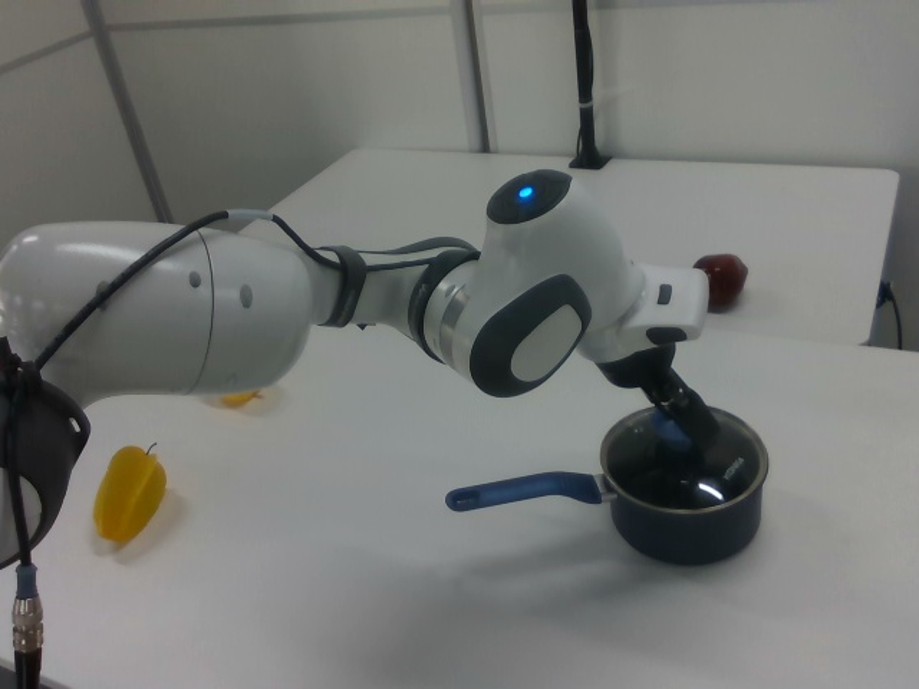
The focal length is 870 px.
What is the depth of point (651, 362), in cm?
78.1
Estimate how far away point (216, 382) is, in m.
0.546
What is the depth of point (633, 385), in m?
0.801
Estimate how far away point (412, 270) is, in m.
0.740
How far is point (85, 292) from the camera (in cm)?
49.1
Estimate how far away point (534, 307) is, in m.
0.665
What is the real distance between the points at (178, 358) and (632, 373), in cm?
41.8
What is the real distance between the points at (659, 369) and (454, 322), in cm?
21.7
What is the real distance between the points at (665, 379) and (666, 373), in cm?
0.6
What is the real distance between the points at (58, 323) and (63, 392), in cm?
3.9
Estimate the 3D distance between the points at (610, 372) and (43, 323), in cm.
48.3
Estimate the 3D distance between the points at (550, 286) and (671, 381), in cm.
20.0
